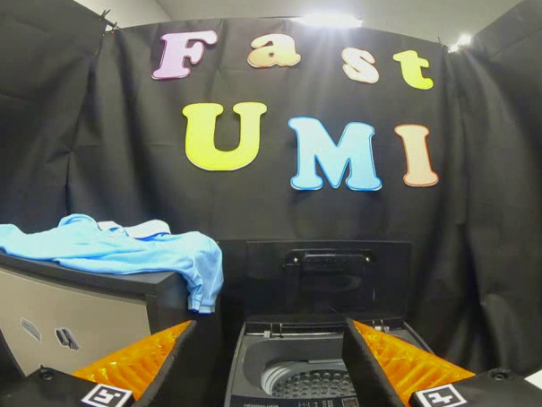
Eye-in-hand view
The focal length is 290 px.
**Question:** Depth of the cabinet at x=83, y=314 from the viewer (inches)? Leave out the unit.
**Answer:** 12.1

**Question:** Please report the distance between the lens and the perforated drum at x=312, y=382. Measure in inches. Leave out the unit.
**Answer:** 21.1

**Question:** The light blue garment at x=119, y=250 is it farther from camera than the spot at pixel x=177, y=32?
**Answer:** No

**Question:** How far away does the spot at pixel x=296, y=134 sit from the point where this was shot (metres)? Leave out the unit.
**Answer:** 1.044

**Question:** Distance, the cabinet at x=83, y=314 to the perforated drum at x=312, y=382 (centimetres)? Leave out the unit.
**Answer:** 50.3

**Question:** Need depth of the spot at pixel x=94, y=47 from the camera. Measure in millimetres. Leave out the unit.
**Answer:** 1003

